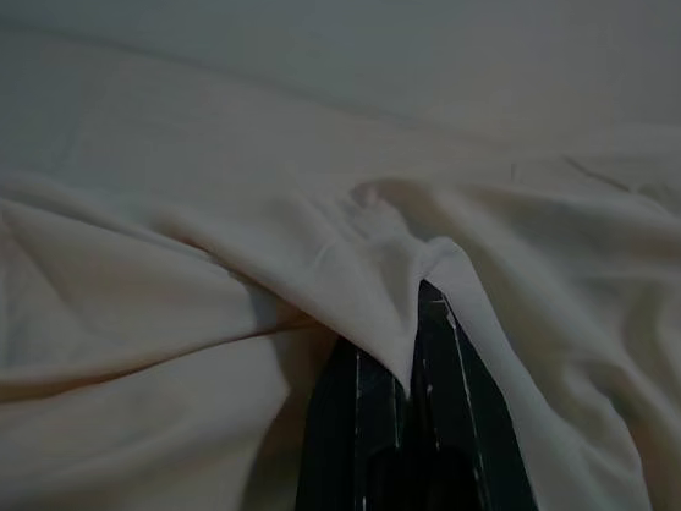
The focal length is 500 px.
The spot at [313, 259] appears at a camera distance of 0.103 meters.
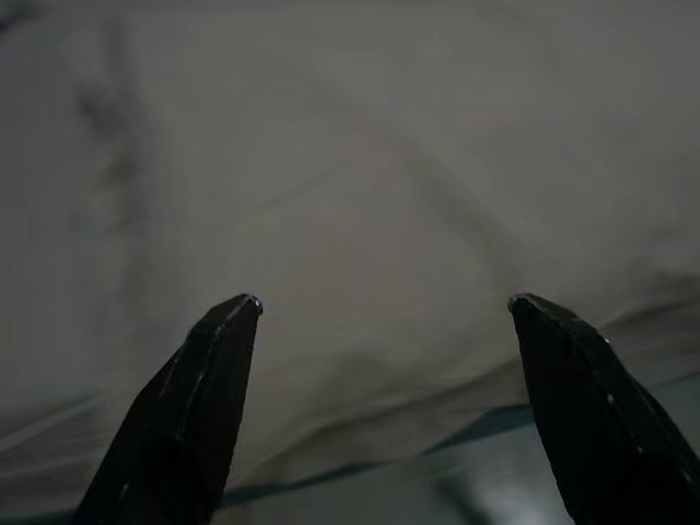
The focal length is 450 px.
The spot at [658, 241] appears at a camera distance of 0.268 meters.
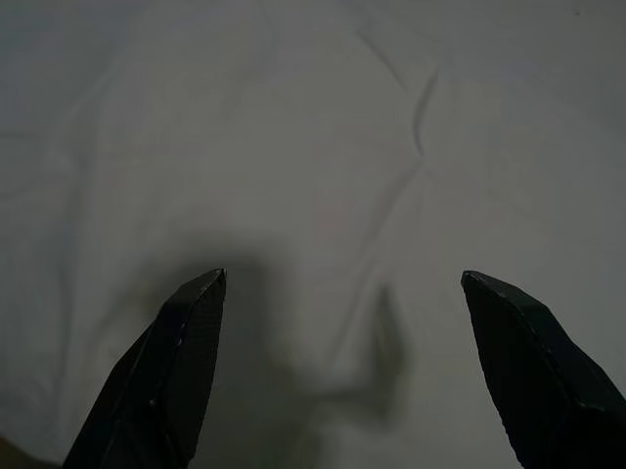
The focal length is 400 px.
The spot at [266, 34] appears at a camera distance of 0.222 meters.
